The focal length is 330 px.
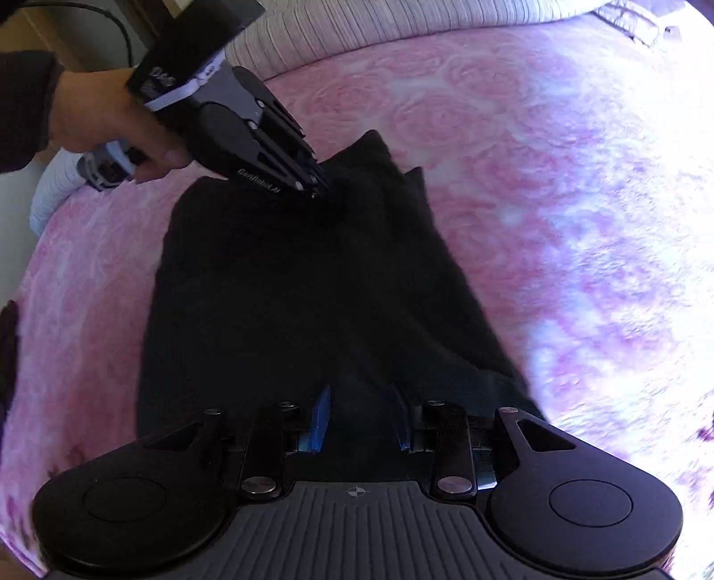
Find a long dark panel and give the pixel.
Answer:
(290,290)

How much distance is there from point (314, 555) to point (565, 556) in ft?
0.132

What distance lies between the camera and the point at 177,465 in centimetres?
5.9

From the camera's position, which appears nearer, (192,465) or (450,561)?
(450,561)

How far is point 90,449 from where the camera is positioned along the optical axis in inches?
10.97

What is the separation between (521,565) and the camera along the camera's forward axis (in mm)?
36

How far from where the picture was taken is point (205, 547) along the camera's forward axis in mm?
40

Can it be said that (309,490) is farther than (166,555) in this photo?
Yes

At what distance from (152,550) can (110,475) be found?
0.024 metres

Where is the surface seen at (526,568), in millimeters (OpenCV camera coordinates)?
(27, 39, 35)

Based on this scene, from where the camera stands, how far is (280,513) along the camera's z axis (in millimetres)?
50

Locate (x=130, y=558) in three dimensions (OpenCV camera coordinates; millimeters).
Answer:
(-34, 38, 32)

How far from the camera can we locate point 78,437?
11.49 inches

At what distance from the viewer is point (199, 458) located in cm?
6.3

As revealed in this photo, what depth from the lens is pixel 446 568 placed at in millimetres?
37

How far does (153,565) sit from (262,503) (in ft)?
0.082

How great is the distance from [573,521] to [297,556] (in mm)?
47
